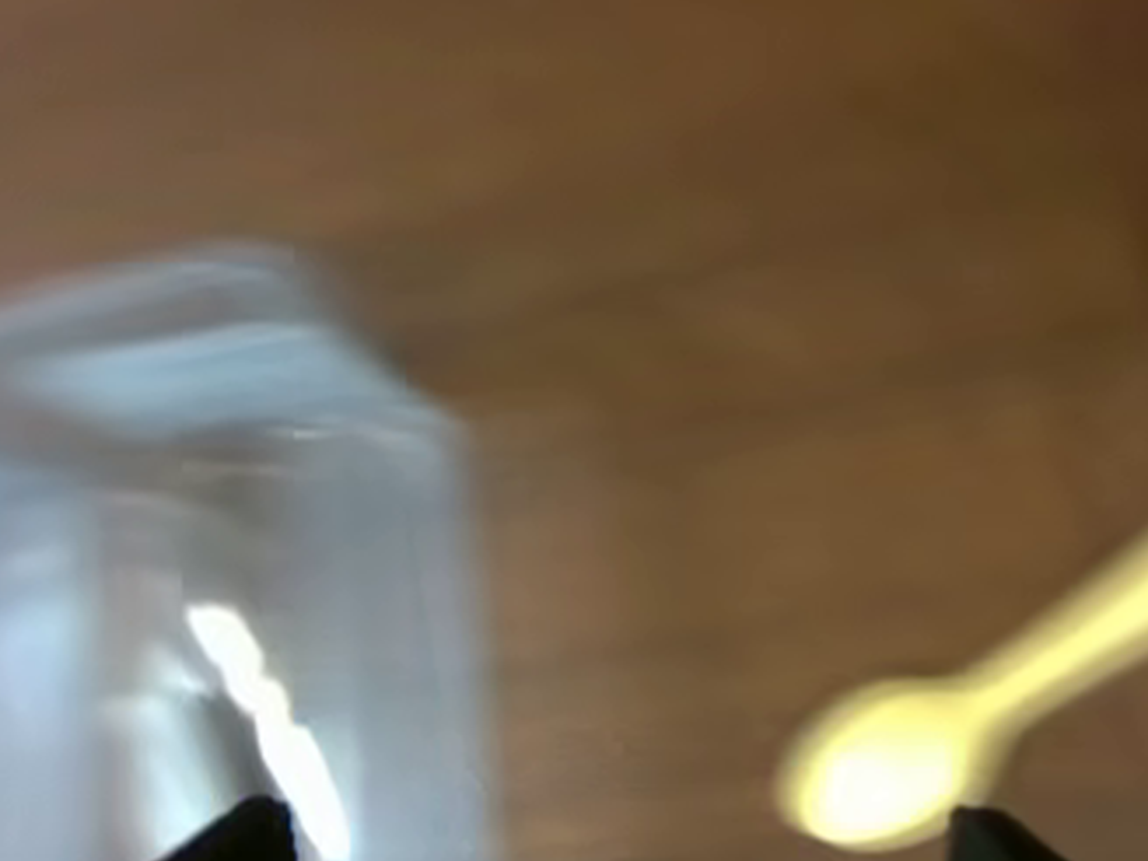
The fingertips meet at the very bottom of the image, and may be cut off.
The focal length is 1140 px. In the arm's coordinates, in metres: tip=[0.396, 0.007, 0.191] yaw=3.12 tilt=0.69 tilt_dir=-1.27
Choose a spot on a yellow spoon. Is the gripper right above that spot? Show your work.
Yellow spoon: at (897, 747)
Going straight down, the gripper lands at: (826, 753)
Error right in the picture ≈ 0.018 m
Error up in the picture ≈ 0.001 m
Picture right, in the arm's axes = (cos(yaw), sin(yaw)) = (cos(3.12), sin(3.12)) = (-1.000, 0.022)
Picture up, in the arm's axes = (-sin(yaw), cos(yaw)) = (-0.022, -1.000)
Move = error right · picture right + error up · picture up = 0.018 · (-1.000, 0.022) + 0.001 · (-0.022, -1.000) = (-0.018, -0.001) m
New position = tip + move = (0.396, 0.007) + (-0.018, -0.001) = (0.378, 0.006) m
Distance to move = √((-0.018)² + (-0.001)²) = 0.018 m
Lined up (within 0.02 m)? 0.018 < 0.02, so yes
